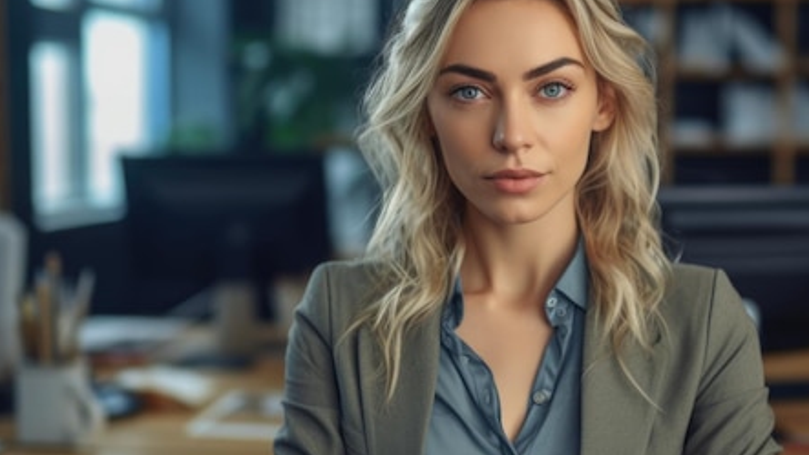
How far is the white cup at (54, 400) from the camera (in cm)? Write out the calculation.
Endpoints: (15, 409), (102, 409)
Actual span ≈ 14.0 cm
Span in the image = 102 - 15 = 87 px
Focal length ≈ 1260 px
Distance = focal length * actual span / span in the image = 1260 * 14.0 / 87 = 202.8 cm
